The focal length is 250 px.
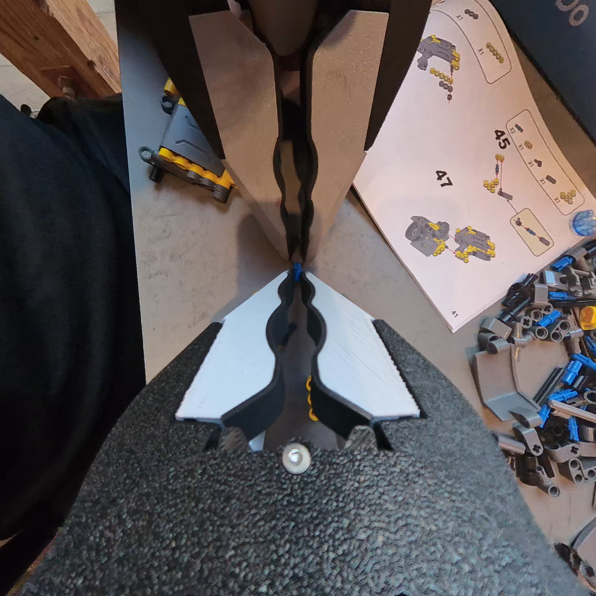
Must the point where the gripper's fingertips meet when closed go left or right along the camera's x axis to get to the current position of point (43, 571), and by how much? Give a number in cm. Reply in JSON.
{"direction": "left", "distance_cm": 4.1}

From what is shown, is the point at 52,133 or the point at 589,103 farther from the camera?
the point at 52,133

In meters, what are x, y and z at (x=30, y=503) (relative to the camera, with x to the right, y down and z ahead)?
(-0.185, 0.143, 0.173)

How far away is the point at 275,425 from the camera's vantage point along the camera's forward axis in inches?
5.86

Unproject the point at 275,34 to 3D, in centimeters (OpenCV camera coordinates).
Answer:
(-0.9, -10.4, 9.8)

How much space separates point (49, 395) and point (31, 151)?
153mm

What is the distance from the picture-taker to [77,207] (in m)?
0.170

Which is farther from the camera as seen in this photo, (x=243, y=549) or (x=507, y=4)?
(x=507, y=4)

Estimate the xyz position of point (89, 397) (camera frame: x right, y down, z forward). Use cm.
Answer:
(-14.0, 6.7, 16.8)

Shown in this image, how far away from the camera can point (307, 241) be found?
0.135 metres

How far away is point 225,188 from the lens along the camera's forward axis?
0.148m

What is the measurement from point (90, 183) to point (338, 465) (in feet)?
0.810

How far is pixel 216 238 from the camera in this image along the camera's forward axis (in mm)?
155

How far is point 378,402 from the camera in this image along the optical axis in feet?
0.221

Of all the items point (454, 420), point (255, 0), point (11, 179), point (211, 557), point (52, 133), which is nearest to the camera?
point (211, 557)

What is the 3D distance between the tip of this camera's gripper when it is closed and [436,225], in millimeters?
94

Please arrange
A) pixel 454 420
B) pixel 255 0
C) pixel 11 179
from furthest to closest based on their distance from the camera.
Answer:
1. pixel 11 179
2. pixel 255 0
3. pixel 454 420

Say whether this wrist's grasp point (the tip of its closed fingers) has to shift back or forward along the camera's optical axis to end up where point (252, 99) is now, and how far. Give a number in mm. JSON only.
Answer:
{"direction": "back", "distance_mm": 61}

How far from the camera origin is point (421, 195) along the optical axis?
15.7 cm

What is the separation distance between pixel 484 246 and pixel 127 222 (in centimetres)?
26.3

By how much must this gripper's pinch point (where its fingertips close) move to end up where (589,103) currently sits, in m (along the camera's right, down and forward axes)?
(0.181, -0.107, 0.002)

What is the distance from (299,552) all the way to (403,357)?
5.7 cm

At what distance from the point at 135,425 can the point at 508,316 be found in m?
0.190

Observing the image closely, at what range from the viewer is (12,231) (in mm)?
135

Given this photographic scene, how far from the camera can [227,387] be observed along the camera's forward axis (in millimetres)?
70

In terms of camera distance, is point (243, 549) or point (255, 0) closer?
point (243, 549)

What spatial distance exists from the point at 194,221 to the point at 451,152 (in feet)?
0.552
